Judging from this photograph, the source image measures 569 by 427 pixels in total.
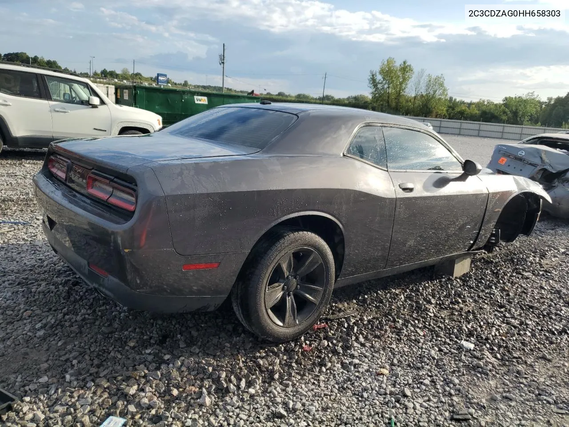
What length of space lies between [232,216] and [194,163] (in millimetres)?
372

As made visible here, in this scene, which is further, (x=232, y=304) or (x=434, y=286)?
(x=434, y=286)

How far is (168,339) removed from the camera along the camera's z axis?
2.94 m

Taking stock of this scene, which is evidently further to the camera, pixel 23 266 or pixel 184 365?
pixel 23 266

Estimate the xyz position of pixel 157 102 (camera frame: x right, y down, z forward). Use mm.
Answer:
(-4750, -4120, 16453)

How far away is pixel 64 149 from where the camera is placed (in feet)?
9.95

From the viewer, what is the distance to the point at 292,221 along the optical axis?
293cm

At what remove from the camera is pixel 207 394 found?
2.44 meters

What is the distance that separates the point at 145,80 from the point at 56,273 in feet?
238

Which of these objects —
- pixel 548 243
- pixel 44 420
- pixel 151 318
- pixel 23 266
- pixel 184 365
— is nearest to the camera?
pixel 44 420

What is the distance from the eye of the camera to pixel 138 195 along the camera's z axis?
2.32 meters

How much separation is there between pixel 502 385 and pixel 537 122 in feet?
247

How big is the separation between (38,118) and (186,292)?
7.91 metres

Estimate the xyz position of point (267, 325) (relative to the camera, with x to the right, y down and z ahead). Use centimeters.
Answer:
(-11, 72, 282)

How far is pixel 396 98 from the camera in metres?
66.3

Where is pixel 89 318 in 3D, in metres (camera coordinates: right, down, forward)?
(-1.35, 0.72, 3.05)

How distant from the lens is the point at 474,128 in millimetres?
43688

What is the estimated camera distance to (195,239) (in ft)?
7.98

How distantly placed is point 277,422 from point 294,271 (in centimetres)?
96

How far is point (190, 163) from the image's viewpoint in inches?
99.1

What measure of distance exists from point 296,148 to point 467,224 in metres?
2.00

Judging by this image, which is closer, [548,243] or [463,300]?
[463,300]

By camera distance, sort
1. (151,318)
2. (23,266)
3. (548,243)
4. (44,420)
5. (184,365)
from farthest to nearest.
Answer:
(548,243) > (23,266) > (151,318) > (184,365) > (44,420)
